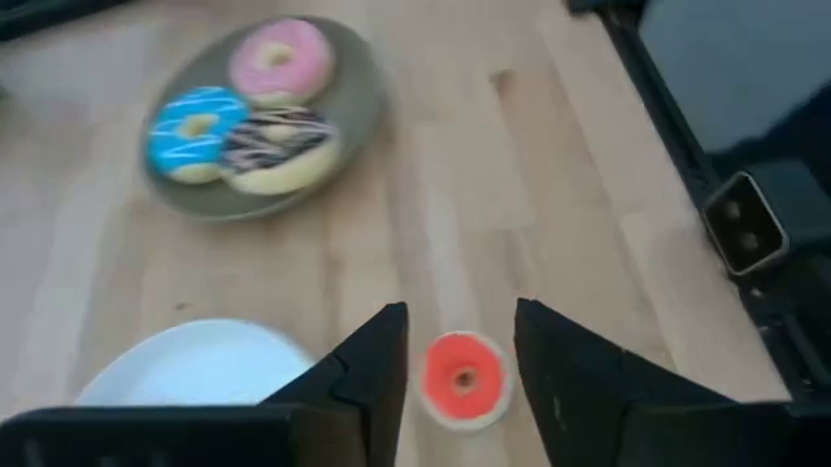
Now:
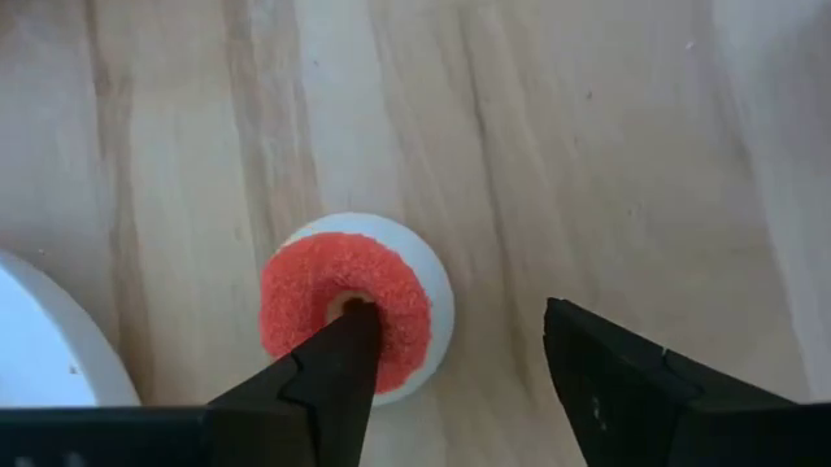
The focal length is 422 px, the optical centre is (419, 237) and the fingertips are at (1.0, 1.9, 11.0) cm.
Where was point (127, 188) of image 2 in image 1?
[337, 312]
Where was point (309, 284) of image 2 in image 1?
[444, 362]
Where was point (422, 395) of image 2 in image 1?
[495, 427]
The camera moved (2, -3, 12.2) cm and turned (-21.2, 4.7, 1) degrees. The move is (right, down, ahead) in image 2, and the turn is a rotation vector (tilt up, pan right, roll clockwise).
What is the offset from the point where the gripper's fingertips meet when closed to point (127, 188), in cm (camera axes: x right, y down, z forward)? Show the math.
In image 1: (337, 312)
Lens distortion: small
With the camera's turn undone = (337, 312) rotated by (21.2, -4.7, -1) degrees = (300, 156)
Shift in x = 300 - 127 = 173 px
Pixels from centre = 300 - 419 = -119 px
Depth = (focal length · move right - pixels from centre · move ahead) / shift = (422 · 2 - (-119) · 12.2) / 173 = (844 - (-1451.8)) / 173 = 2295.8 / 173 = 13.3 cm
Right of the camera = (x - centre x) · depth / focal length = (127 - 419) · 13.3 / 422 = -9.2 cm
Down from the camera = (y - centre y) · depth / focal length = (188 - 237) · 13.3 / 422 = -1.5 cm
Offset = (right, down, depth) - fingertips = (-9.2, -1.5, 13.3) - (1.0, 1.9, 11.0) = (-10.2, -3.4, 2.3) cm
Between the fingers? no
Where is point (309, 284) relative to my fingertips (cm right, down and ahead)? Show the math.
In image 1: (444, 362)
Lens distortion: small
With the camera's turn undone = (444, 362) rotated by (21.2, -4.7, -1) degrees = (409, 202)
Shift in x = 409 - 309 = 100 px
Pixels from centre = 409 - 419 = -10 px
Depth = (focal length · move right - pixels from centre · move ahead) / shift = (422 · 2 - (-10) · 12.2) / 100 = (844 - (-122)) / 100 = 966 / 100 = 9.7 cm
Right of the camera = (x - centre x) · depth / focal length = (309 - 419) · 9.7 / 422 = -2.5 cm
Down from the camera = (y - centre y) · depth / focal length = (284 - 237) · 9.7 / 422 = 1.1 cm
Offset = (right, down, depth) - fingertips = (-2.5, 1.1, 9.7) - (1.0, 1.9, 11.0) = (-3.5, -0.8, -1.3) cm
Between the fingers? maybe
